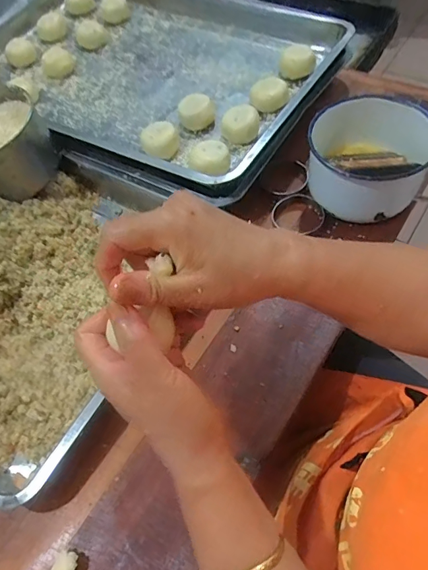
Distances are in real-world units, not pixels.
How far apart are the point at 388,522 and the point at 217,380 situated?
0.270 metres

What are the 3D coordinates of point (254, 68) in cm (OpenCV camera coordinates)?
(6.5, -34.8, 73.4)

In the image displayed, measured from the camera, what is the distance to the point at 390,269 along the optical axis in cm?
32.4

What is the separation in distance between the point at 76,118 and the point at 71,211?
7.56 inches

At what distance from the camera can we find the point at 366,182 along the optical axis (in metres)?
0.493

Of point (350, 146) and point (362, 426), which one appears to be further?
point (350, 146)

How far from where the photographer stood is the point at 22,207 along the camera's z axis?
1.851ft

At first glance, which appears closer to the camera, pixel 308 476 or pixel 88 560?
pixel 88 560

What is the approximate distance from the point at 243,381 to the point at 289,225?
0.227m

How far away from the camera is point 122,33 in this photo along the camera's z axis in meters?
0.837

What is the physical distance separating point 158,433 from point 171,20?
80.8cm

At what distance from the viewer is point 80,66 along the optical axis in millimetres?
783

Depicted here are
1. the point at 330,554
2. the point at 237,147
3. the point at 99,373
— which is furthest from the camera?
the point at 237,147

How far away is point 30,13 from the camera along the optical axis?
2.718 ft

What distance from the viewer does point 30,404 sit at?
44.2 centimetres

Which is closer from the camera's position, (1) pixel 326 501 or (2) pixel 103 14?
(1) pixel 326 501

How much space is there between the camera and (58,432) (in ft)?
1.378

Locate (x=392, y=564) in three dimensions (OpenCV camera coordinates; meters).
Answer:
(0.083, 0.130, 0.183)

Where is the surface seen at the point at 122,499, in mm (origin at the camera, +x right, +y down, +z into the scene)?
(-91, 214, 398)

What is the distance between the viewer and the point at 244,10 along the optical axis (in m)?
0.780

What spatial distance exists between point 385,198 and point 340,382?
0.228m

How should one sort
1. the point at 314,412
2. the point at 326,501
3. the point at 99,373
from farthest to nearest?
the point at 314,412, the point at 326,501, the point at 99,373

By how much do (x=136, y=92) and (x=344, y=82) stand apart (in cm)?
33.9
